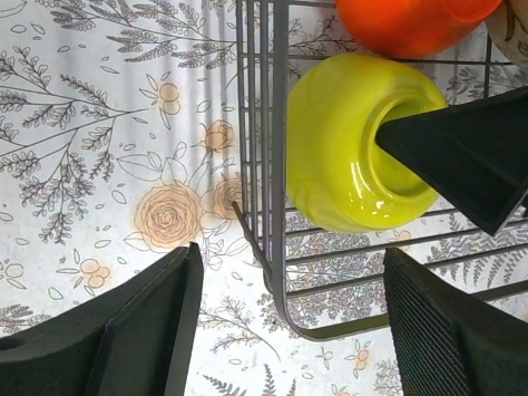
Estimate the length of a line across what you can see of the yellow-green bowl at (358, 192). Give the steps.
True size ≈ 9.6 cm
Edges: (354, 232), (371, 57)
Size in the image = sqrt((371 - 354)^2 + (232 - 57)^2) = 176 px
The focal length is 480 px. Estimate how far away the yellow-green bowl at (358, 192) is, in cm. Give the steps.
Depth = focal length * true size / size in the image = 480 * 9.6 / 176 = 26.2 cm
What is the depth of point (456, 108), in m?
0.22
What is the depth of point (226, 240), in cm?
30.2
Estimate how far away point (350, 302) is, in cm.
35.3
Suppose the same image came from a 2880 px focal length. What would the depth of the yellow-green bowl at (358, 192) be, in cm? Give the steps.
Depth = focal length * true size / size in the image = 2880 * 9.6 / 176 = 157.1 cm
